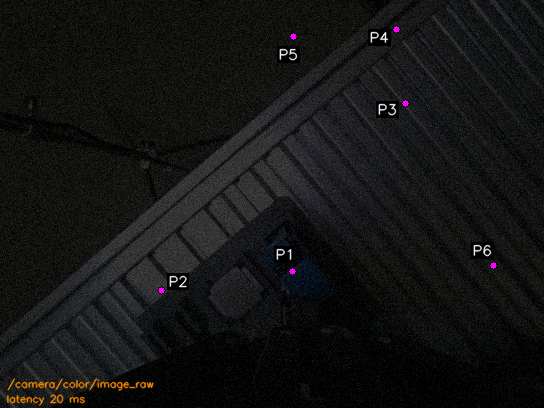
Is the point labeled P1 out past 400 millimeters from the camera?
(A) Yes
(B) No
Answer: B
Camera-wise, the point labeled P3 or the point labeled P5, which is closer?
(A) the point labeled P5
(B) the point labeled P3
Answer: B
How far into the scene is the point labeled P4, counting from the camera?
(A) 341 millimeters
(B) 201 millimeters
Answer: A
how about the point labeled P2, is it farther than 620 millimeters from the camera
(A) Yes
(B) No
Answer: B
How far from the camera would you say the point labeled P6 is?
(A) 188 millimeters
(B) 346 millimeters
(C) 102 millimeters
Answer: B
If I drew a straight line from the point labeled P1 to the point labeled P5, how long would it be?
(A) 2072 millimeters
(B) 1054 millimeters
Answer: B
